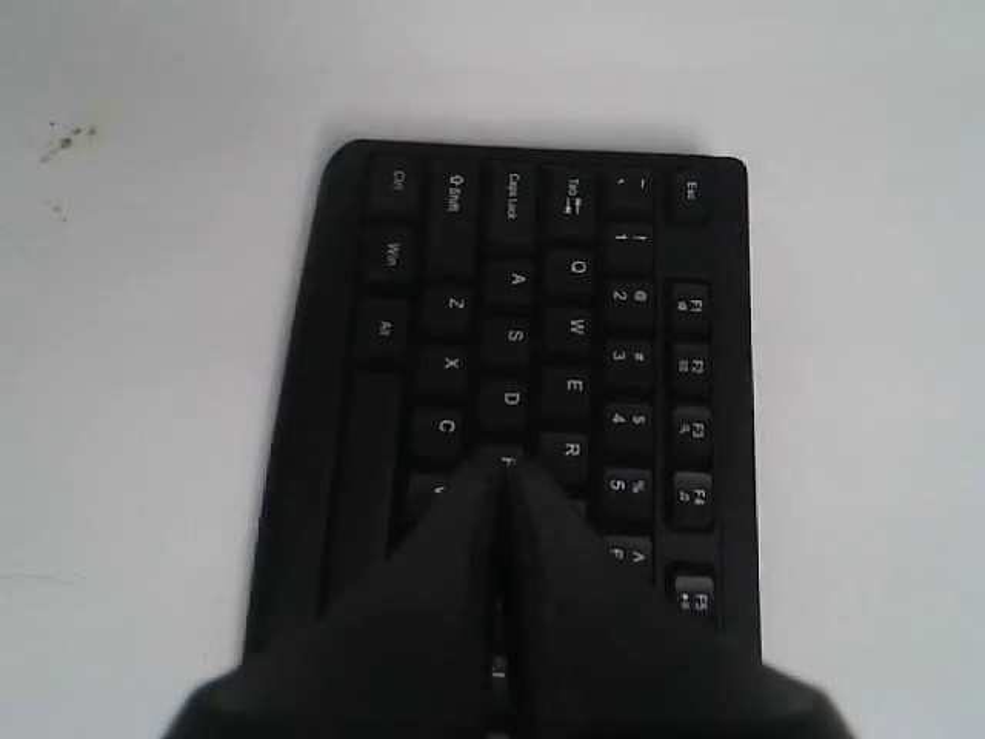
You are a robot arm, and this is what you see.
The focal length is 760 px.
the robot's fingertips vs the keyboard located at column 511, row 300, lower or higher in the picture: lower
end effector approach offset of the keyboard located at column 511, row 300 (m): 0.122
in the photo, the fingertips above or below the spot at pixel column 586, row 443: below
